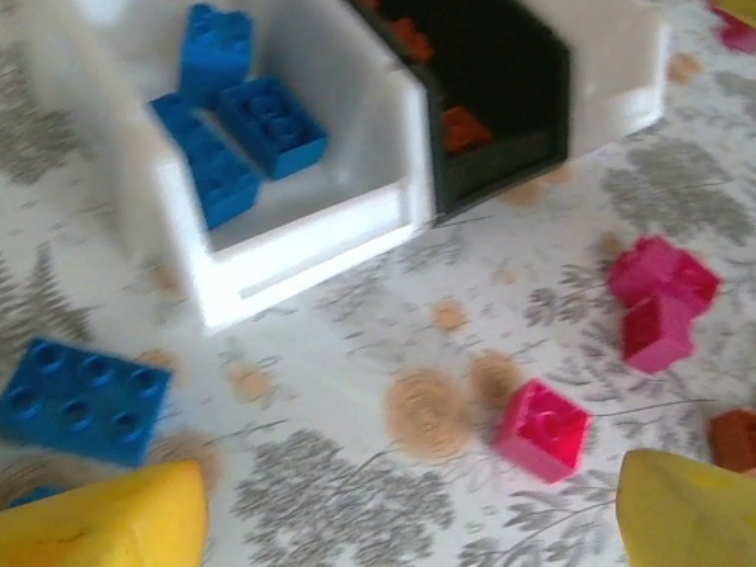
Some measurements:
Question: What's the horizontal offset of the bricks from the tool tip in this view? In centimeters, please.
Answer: 10.7 left

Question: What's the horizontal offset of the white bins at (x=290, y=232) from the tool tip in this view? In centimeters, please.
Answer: 4.5 left

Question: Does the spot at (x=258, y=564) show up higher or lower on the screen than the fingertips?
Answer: lower

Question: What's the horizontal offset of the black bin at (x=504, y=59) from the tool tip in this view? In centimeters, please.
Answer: 5.9 right

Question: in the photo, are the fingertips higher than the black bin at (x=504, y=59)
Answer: no

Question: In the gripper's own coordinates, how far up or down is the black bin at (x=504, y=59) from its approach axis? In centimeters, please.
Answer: 3.3 up

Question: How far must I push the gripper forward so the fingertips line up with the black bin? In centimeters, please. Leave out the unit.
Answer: 30.0

